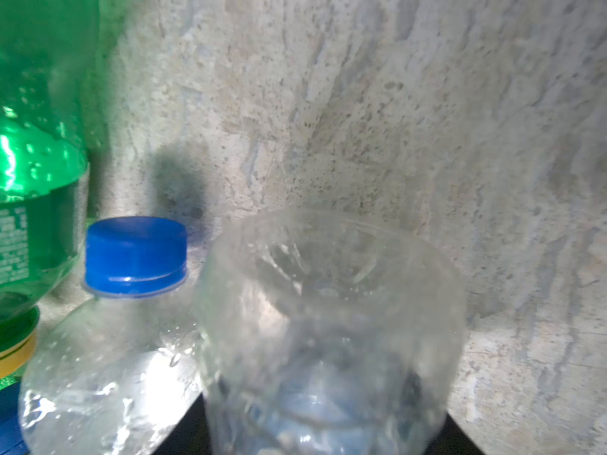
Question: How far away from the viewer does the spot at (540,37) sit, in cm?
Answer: Approximately 6.9 cm.

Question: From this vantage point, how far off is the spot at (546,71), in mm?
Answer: Maybe 71 mm.

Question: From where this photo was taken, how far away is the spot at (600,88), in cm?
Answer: That's 7.0 cm.

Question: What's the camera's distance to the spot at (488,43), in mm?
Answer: 72 mm, roughly.

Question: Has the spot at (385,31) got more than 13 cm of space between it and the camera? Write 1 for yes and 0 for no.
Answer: 0

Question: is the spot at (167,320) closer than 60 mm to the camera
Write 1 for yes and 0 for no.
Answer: 0

